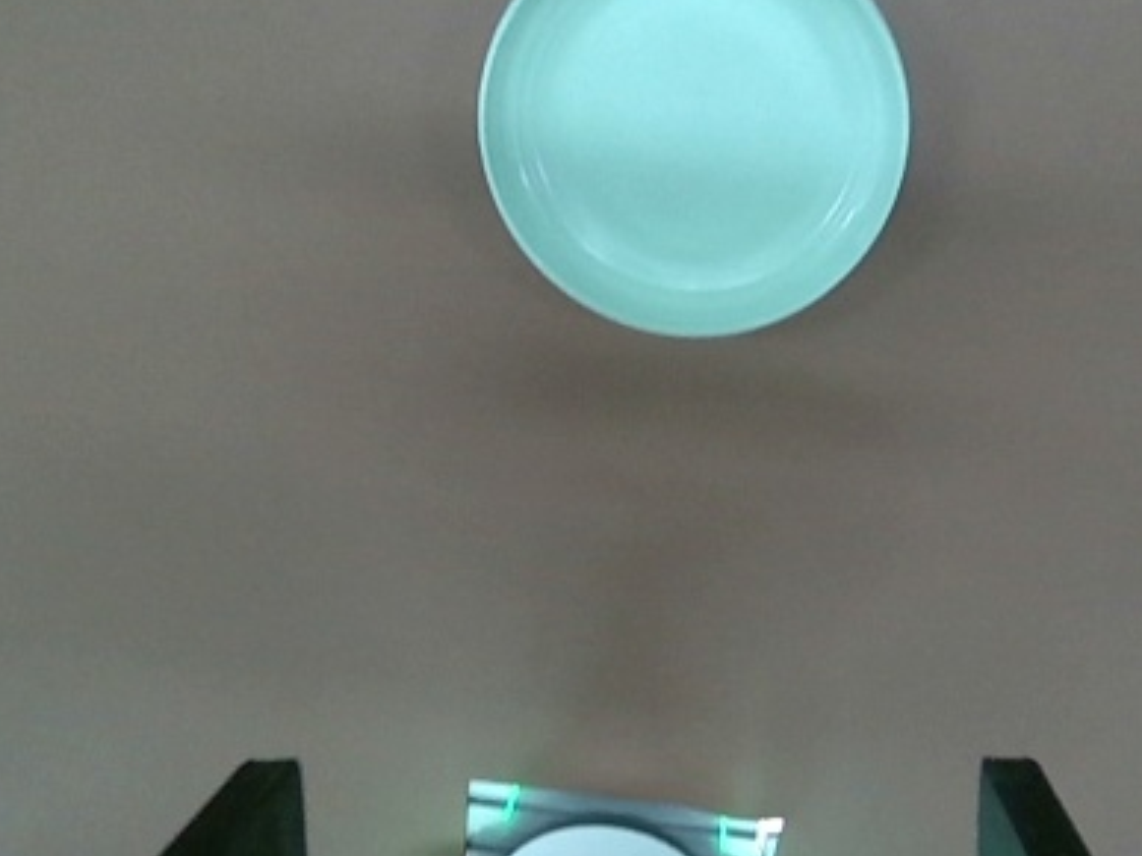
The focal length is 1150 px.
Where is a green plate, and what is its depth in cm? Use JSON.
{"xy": [691, 92], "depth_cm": 54.1}
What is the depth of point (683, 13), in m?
0.527
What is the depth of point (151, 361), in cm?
60.4
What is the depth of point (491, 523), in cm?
63.5
